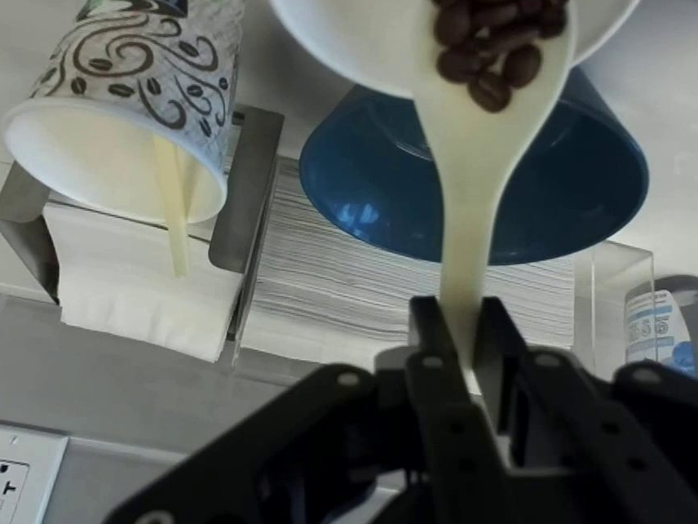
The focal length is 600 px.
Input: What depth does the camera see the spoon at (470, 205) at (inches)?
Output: 6 inches.
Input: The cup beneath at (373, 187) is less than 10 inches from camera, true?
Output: Nope.
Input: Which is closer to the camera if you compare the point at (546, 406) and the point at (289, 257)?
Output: The point at (546, 406).
